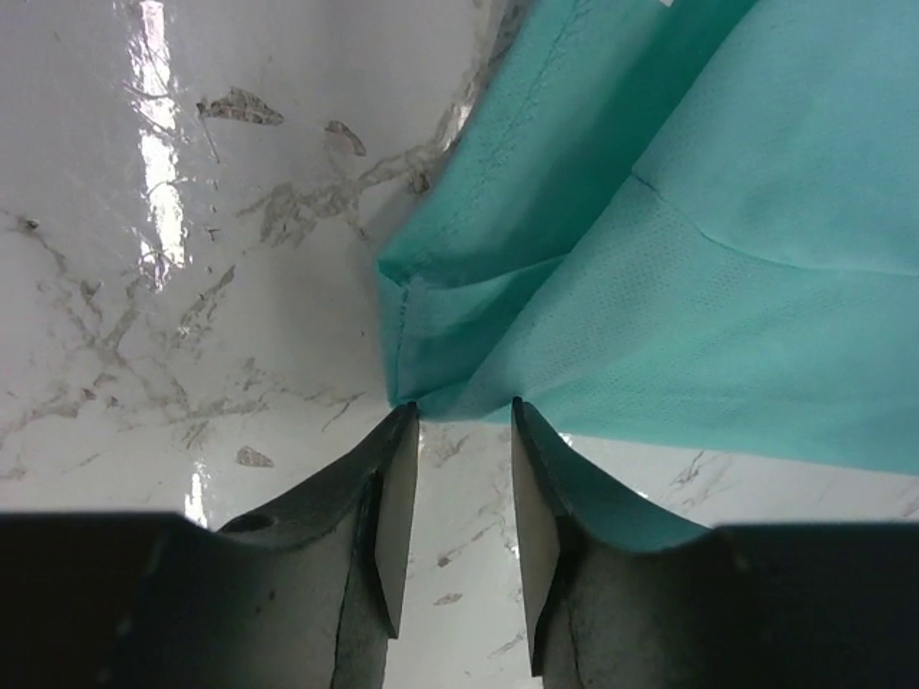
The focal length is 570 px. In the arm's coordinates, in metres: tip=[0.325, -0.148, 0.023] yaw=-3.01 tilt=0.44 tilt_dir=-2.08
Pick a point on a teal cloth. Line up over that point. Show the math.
Teal cloth: at (662, 247)
Spot straight below the gripper: (453, 400)
Error right in the image ≈ 0.051 m
Error up in the image ≈ 0.043 m
Image right, in the arm's axes = (cos(yaw), sin(yaw)) = (cos(-3.01), sin(-3.01)) = (-0.991, -0.131)
Image up, in the arm's axes = (-sin(yaw), cos(yaw)) = (0.131, -0.991)
Move = error right * image right + error up * image up = 0.051 * (-0.991, -0.131) + 0.043 * (0.131, -0.991) = (-0.045, -0.049) m
Goal = tip + move = (0.325, -0.148) + (-0.045, -0.049) = (0.280, -0.197) m
Length of the move = sqrt((-0.045)^2 + (-0.049)^2) = 0.067 m
Lined up to begin with (within 0.02 m)? 0.067 >= 0.02, so no
